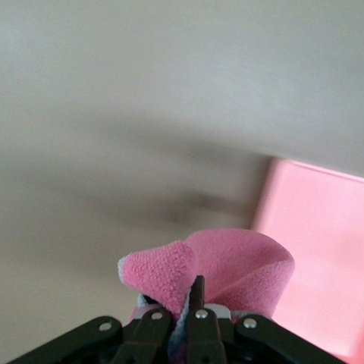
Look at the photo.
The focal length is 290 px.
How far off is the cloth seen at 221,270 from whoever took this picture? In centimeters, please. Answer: Somewhere near 16.8 cm.
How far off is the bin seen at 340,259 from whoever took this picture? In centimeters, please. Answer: Somewhere near 43.9 cm.
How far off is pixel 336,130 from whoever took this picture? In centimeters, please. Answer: Somewhere near 40.2 cm.
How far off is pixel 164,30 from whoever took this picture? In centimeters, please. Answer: Somewhere near 41.2 cm.
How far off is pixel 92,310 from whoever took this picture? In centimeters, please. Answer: Somewhere near 53.2 cm.
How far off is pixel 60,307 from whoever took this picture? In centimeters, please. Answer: Somewhere near 54.1 cm.
